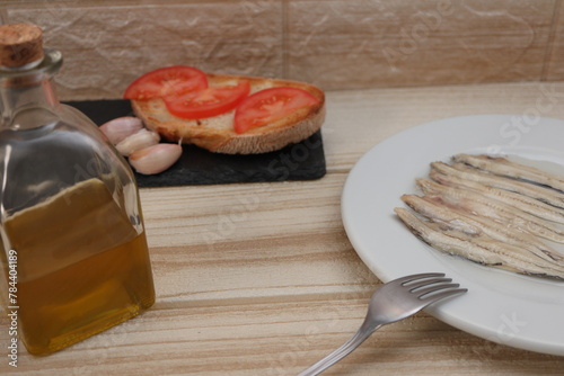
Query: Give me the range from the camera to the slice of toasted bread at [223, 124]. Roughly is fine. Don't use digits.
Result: twenty-six inches
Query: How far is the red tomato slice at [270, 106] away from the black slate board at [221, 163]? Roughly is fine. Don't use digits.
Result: two inches
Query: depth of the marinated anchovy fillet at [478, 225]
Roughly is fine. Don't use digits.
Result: twenty-two inches
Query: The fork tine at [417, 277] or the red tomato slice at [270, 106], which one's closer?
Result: the fork tine
